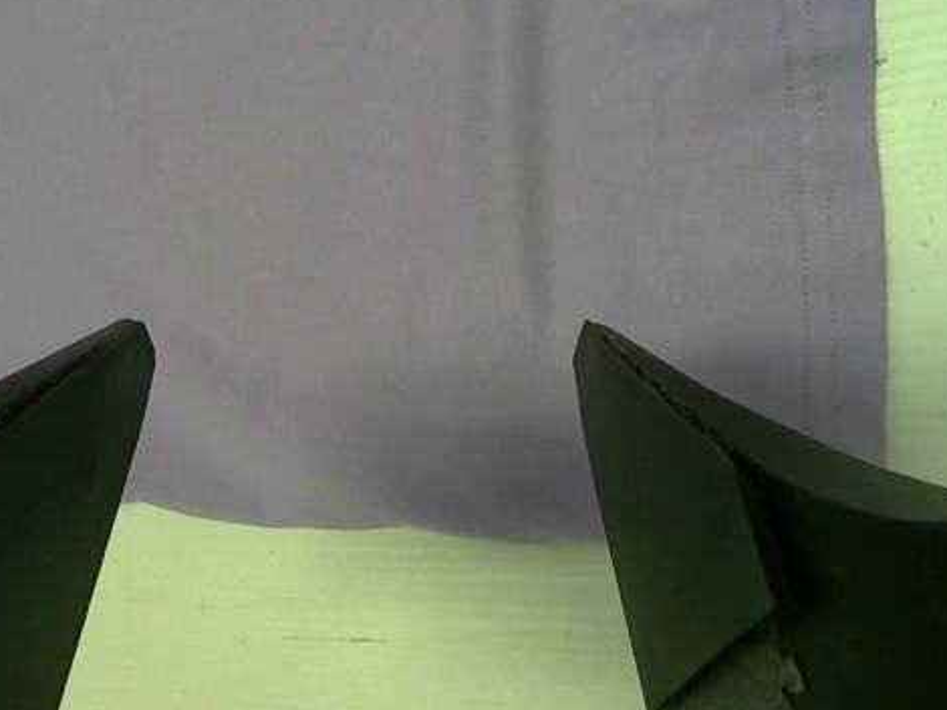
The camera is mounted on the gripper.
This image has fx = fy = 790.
How much approach distance remains between the fingertips and the cloth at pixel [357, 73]? Roughly is fine. Reply in plain English.
Answer:
0.12 metres more.
If the jaws kept going straight ahead, would they pass within 0.022 metres of the cloth?
Answer:
nope
